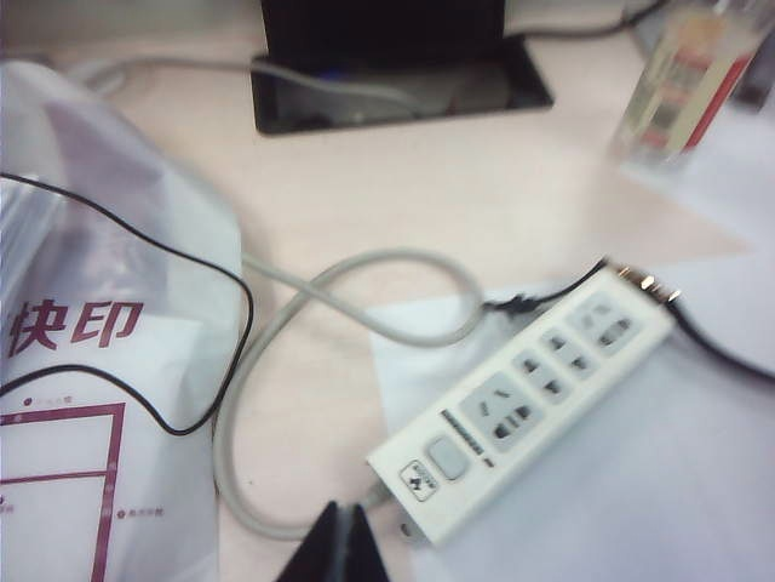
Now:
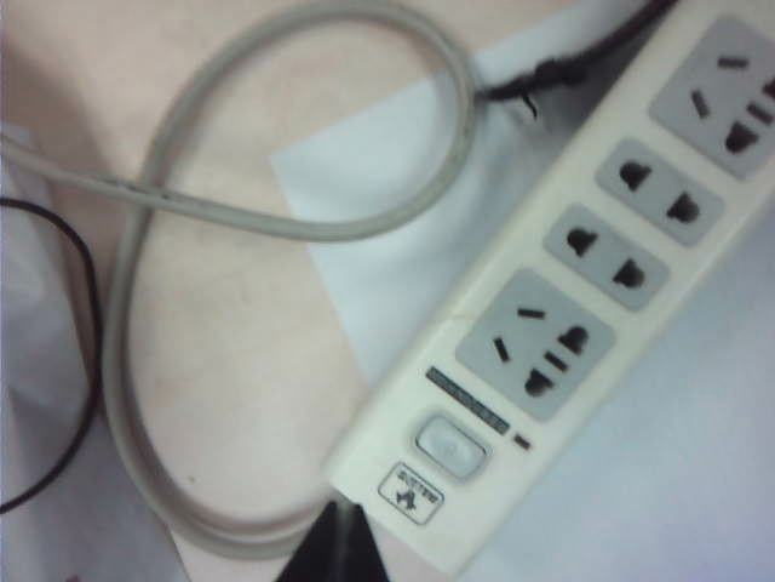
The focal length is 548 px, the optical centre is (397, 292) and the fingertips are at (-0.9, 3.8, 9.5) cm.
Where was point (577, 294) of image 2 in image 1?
[526, 389]
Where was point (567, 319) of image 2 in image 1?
[520, 401]
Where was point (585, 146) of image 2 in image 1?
[535, 326]
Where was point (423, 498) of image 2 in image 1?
[426, 484]
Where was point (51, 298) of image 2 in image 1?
[232, 332]
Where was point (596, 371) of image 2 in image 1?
[534, 430]
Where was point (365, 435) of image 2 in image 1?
[398, 440]
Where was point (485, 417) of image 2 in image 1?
[470, 442]
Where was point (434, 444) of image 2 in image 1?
[437, 454]
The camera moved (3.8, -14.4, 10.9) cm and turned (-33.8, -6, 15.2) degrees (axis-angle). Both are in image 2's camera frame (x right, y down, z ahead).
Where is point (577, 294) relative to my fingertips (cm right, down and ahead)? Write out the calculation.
In image 1: (526, 389)
Lens distortion: small
With the camera's turn undone = (526, 389) rotated by (33.8, 6, -15.2) degrees = (582, -1)
Shift in y = -1 - 294 = -295 px
Pixels from centre = -1 - 292 = -293 px
Depth = (focal length * move down - pixels from centre * move ahead) / shift = (548 * (-14.4) - (-293) * 10.9) / (-295) = (-7891.2 - (-3193.7)) / (-295) = -4697.5 / (-295) = 15.9 cm
Right of the camera = (x - centre x) * depth / focal length = (577 - 397) * 15.9 / 548 = 5.2 cm
Down from the camera = (y - centre y) * depth / focal length = (294 - 292) * 15.9 / 548 = 0.1 cm
Offset = (right, down, depth) - fingertips = (5.2, 0.1, 15.9) - (-0.9, 3.8, 9.5) = (6.1, -3.7, 6.4) cm
Between the fingers? no
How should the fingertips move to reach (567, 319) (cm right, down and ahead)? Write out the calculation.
In image 1: (520, 401)
Lens distortion: small
With the camera's turn undone = (520, 401) rotated by (33.8, 6, -15.2) degrees = (576, 15)
Shift in y = 15 - 319 = -304 px
Pixels from centre = 15 - 292 = -277 px
Depth = (focal length * move down - pixels from centre * move ahead) / shift = (548 * (-14.4) - (-277) * 10.9) / (-304) = (-7891.2 - (-3019.3)) / (-304) = -4871.9 / (-304) = 16.0 cm
Right of the camera = (x - centre x) * depth / focal length = (567 - 397) * 16.0 / 548 = 5.0 cm
Down from the camera = (y - centre y) * depth / focal length = (319 - 292) * 16.0 / 548 = 0.8 cm
Offset = (right, down, depth) - fingertips = (5.0, 0.8, 16.0) - (-0.9, 3.8, 9.5) = (5.9, -3.0, 6.5) cm
Between the fingers? no
